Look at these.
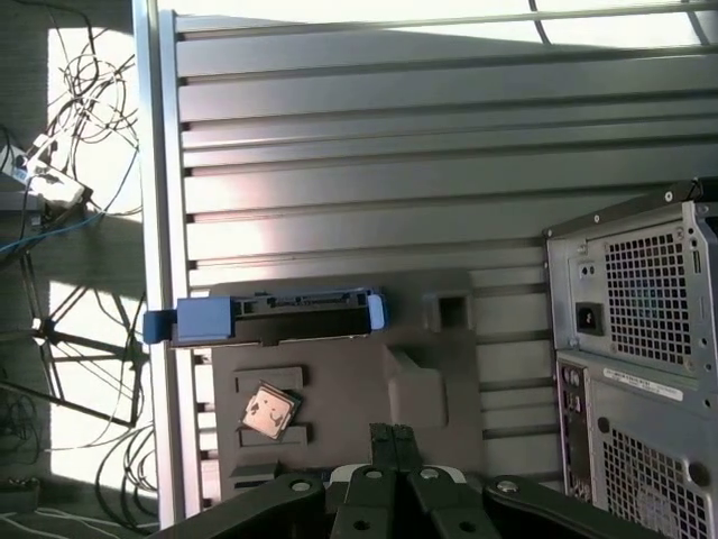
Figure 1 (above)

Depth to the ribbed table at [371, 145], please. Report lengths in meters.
0.380 m.
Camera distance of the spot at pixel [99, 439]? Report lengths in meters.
1.189 m.
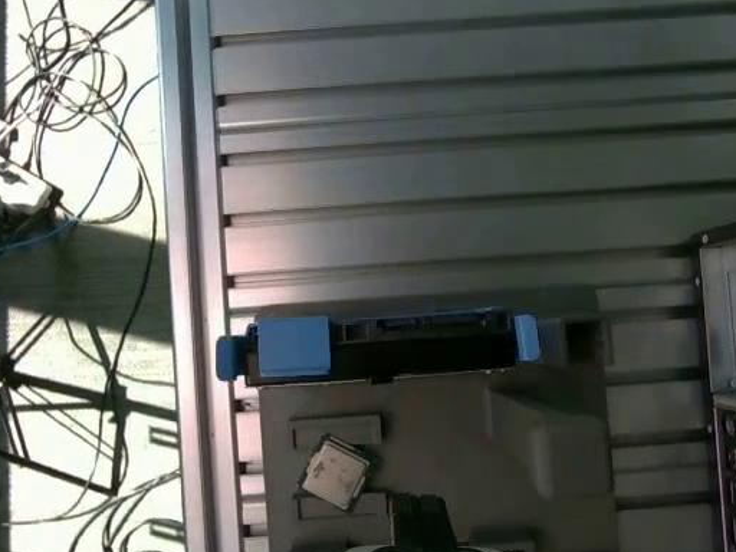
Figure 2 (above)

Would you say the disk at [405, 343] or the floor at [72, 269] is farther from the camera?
The floor.
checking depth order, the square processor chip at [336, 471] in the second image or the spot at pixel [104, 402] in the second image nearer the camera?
The square processor chip at [336, 471] in the second image.
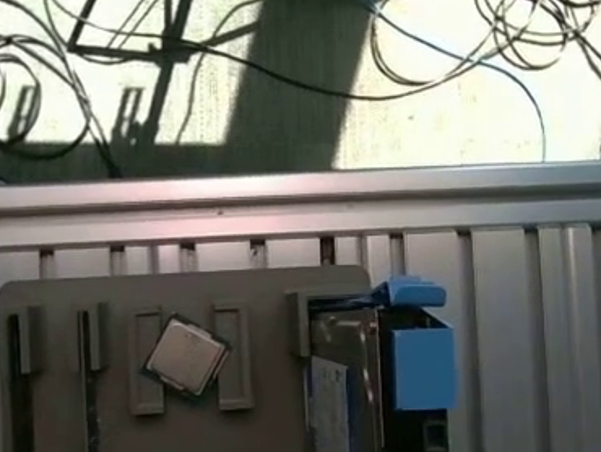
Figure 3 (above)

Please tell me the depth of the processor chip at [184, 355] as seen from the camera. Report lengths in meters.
0.333 m.
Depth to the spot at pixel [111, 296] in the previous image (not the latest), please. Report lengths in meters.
1.211 m.
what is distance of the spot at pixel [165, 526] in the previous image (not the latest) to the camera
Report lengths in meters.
1.175 m.
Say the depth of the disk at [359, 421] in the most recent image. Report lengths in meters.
0.231 m.
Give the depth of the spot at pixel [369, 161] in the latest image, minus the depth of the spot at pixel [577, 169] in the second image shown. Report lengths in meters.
0.886 m.
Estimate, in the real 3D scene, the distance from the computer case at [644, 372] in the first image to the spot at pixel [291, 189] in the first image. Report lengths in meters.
0.287 m.
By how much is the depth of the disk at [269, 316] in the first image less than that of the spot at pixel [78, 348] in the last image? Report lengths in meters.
0.112 m.
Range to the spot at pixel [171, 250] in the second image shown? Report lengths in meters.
0.369 m.
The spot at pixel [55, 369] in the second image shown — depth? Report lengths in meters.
1.199 m.
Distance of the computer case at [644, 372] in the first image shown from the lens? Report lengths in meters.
0.261 m.
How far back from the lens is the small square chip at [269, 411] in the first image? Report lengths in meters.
0.350 m.
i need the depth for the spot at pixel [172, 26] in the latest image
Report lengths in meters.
1.240 m.
